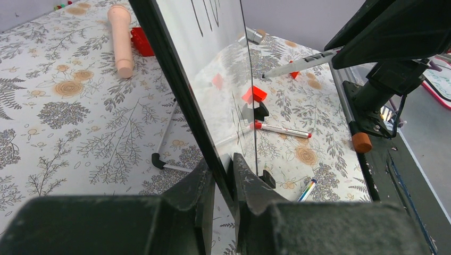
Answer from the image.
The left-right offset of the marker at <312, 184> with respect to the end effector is 13 centimeters right.
